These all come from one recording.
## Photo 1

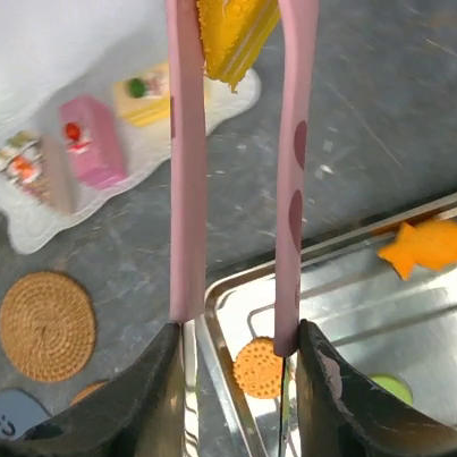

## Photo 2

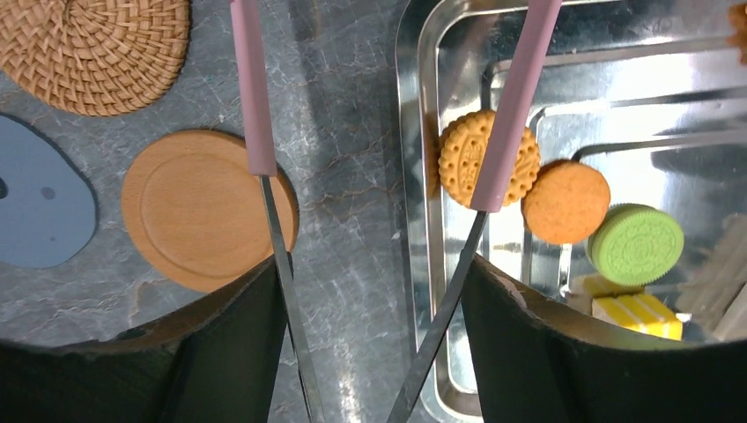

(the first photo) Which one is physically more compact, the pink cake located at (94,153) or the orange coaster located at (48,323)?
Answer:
The pink cake
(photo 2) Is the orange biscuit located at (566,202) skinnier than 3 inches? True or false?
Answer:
True
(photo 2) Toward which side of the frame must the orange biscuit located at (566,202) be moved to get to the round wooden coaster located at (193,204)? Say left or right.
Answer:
Left
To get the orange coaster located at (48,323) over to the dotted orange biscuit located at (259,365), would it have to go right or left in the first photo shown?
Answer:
Right
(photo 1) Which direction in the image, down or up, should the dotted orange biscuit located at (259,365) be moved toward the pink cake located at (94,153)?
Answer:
Up
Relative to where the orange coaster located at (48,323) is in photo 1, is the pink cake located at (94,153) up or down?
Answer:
Up
